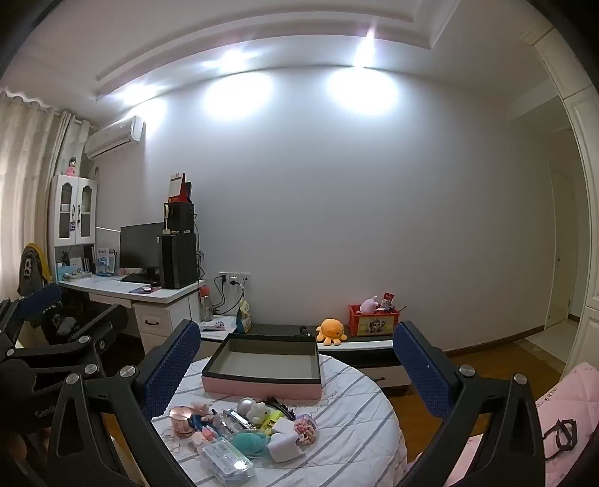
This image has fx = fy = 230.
Q: Judging by the image, how wide do you think the orange plush is? Give it in centimetres. A rough figure will do.
A: 16
Q: How far away does the pink box sit from the point where this was shot? Give it in centimetres. A rough figure will do.
A: 60
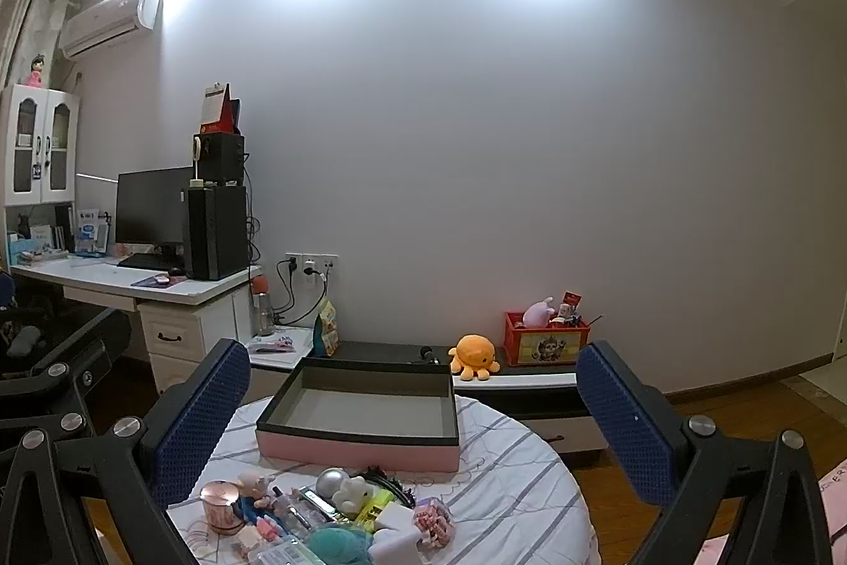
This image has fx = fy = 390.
Q: How far away does the orange plush sit from the point where this was shot? Give it in centimetres. A rough figure will do.
A: 138
